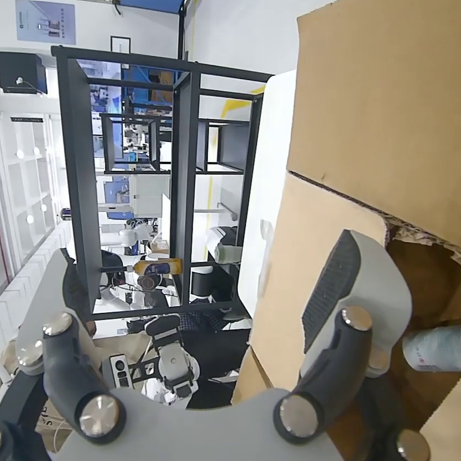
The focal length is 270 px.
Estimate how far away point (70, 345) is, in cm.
7.3
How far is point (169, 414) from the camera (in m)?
0.062
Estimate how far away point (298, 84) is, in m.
0.218
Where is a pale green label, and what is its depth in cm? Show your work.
Position in the image: (446, 345)
Endpoints: (447, 326), (453, 371)
Span in the image = sqrt((453 - 447)^2 + (371 - 326)^2) = 45 px
True span ≈ 3.8 cm
Distance from the camera = focal length * true span / span in the image = 270 * 3.8 / 45 = 22.8 cm
